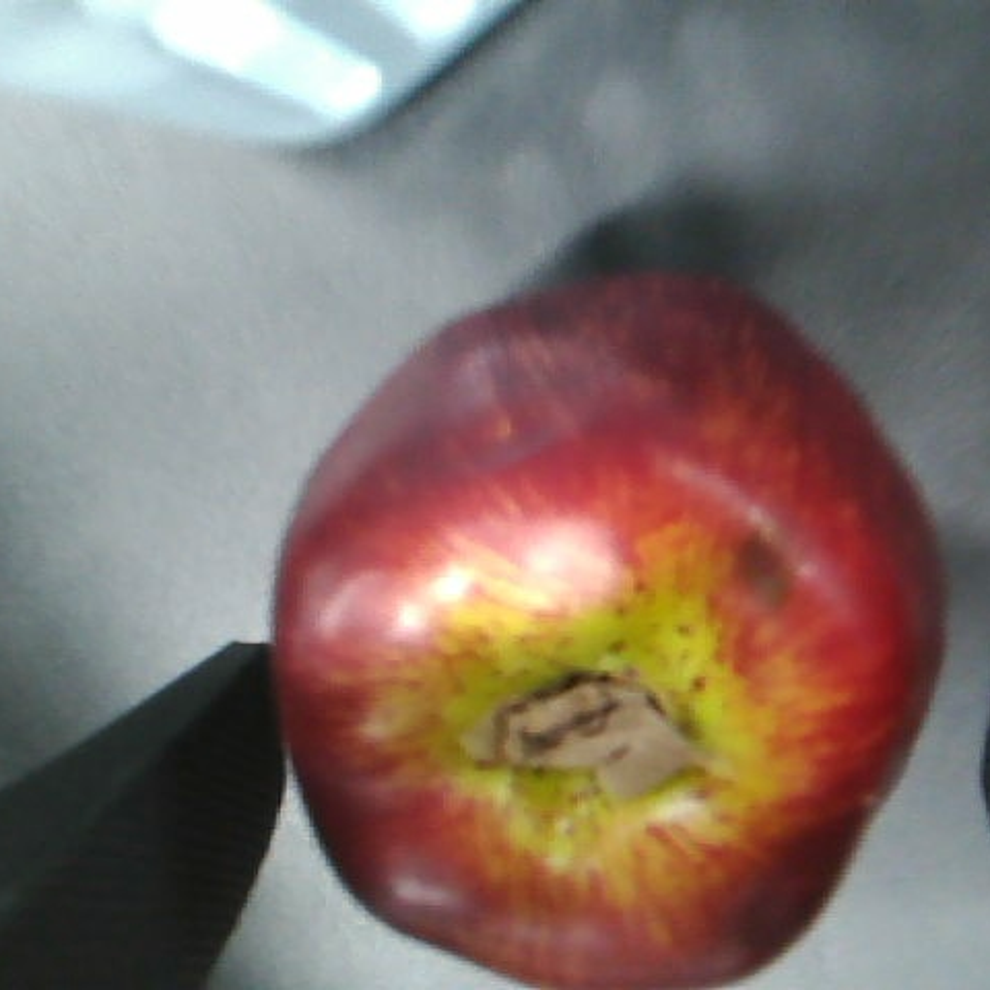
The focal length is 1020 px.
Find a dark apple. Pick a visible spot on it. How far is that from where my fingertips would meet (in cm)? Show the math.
Where the fingertips would meet: at (642, 718), depth ≈ 12.0 cm
Dark apple: at (609, 644), depth ≈ 8.1 cm
Ahead = object depth - fingertip depth = 8.1 - 12.0 = -3.9 cm
Right of the fingertips ≈ -0.3 cm
Down from the fingertips ≈ -1.6 cm
Straight-line distance = √(ahead² + right² + down²) = √((-3.9)² + (-0.3)² + (-1.6)²) = 4.2 cm
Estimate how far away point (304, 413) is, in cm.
16.5
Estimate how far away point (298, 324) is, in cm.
16.4
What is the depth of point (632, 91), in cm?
15.5
